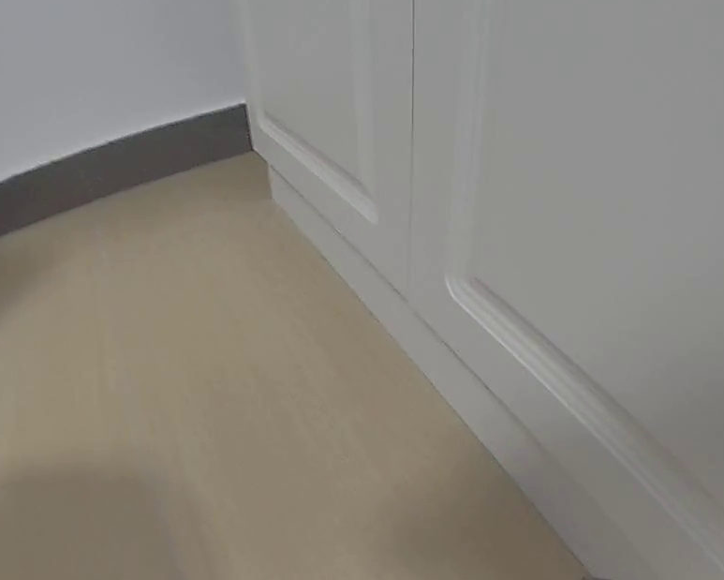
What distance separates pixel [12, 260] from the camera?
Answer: Approximately 66.2 cm.
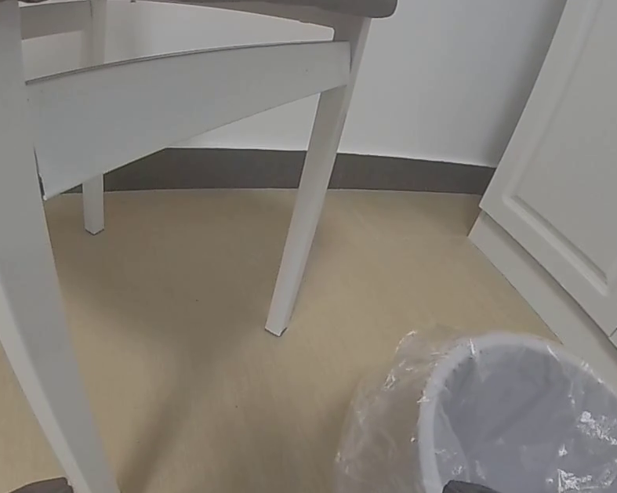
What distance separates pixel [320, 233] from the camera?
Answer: Approximately 81.5 cm.
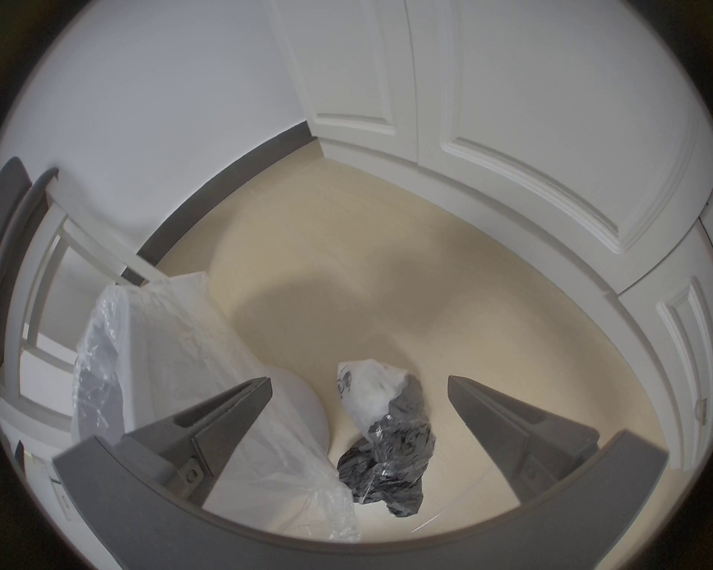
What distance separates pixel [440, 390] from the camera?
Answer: Approximately 22.4 cm.
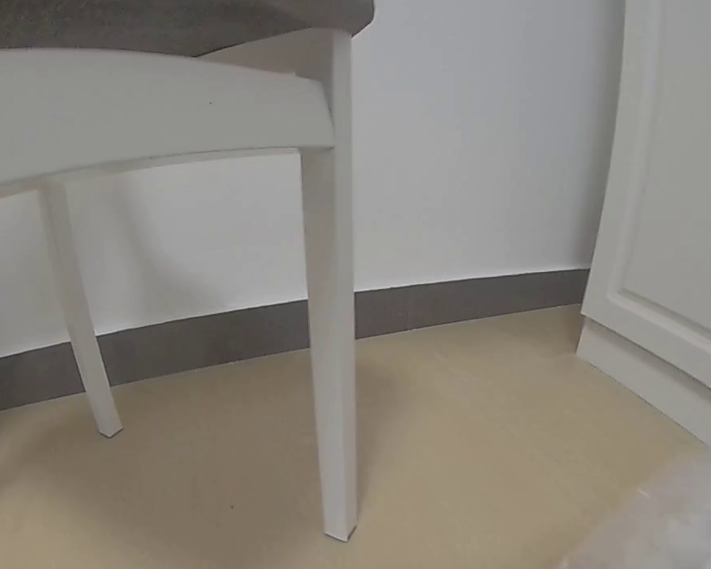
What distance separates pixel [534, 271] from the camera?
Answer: Approximately 91.3 cm.
